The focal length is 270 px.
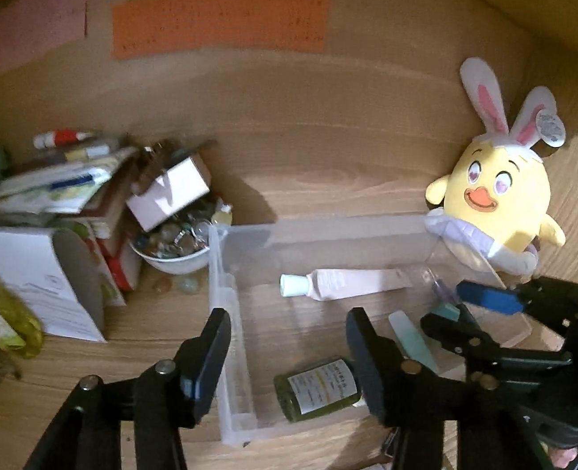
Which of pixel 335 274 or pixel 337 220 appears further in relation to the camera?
pixel 335 274

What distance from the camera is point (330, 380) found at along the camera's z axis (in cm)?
16.2

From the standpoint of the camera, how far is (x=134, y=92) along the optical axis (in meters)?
0.21

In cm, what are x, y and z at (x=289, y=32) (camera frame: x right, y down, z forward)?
(0.0, -19.6, 21.0)

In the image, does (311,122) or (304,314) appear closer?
(304,314)

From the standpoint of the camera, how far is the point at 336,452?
0.16m

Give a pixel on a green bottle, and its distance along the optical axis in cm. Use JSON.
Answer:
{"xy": [320, 389], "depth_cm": 15.7}

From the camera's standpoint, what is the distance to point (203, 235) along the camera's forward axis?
0.790 ft

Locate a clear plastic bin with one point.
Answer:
(218, 278)

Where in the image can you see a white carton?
(45,287)

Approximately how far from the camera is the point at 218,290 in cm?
17.5

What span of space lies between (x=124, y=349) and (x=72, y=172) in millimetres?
162

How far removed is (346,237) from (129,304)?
23.0 centimetres

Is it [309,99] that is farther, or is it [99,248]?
[309,99]

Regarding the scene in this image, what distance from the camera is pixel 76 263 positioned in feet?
0.53

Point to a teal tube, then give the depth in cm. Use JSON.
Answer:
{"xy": [414, 347], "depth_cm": 21.7}

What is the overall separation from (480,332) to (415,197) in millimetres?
289

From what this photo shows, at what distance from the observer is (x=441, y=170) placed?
1.170ft

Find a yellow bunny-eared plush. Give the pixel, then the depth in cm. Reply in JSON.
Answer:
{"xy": [498, 207], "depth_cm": 24.6}

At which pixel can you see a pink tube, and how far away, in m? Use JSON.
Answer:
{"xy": [347, 284], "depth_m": 0.269}

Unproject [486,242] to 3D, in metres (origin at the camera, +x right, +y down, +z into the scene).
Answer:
(0.219, 0.006, 0.245)

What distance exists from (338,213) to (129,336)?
29.8 centimetres

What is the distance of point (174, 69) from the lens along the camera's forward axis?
0.21 metres
